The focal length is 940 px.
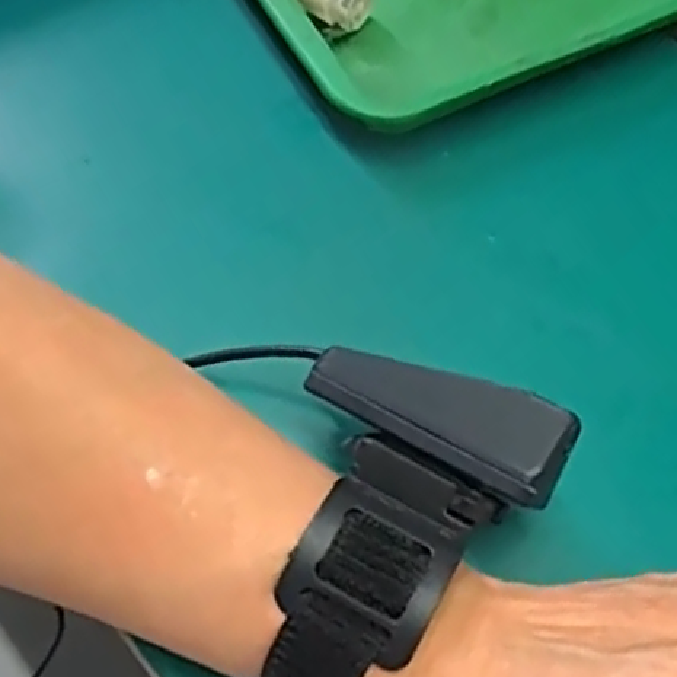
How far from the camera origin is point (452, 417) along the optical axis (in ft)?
0.804

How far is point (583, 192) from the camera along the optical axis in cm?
34.4

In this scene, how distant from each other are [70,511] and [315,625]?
63mm

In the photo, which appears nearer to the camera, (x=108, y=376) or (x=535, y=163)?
(x=108, y=376)

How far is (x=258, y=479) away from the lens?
8.94 inches

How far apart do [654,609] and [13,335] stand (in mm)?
163

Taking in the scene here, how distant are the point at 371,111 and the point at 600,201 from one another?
3.58 inches

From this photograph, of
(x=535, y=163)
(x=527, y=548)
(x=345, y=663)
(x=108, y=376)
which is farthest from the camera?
(x=535, y=163)

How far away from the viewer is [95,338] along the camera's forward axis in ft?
0.793

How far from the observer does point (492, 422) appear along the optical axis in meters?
0.242

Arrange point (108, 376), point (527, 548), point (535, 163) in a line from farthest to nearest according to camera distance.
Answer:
point (535, 163)
point (527, 548)
point (108, 376)

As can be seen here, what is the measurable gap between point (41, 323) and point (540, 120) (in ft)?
0.688

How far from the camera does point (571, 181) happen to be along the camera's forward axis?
34.6 cm

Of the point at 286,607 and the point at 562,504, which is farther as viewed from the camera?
the point at 562,504

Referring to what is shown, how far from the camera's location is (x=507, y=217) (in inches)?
13.29

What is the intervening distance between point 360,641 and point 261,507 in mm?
38

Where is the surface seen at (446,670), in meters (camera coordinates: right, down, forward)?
(0.024, 0.074, 0.209)

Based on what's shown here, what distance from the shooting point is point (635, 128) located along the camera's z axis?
361 mm

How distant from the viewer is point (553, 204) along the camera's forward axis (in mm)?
342

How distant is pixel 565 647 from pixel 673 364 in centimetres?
14.3

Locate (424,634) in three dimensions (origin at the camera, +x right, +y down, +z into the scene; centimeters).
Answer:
(2.0, 6.7, 21.3)

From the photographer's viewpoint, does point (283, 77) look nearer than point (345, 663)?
No

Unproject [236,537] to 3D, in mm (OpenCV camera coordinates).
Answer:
(-23, 46, 218)
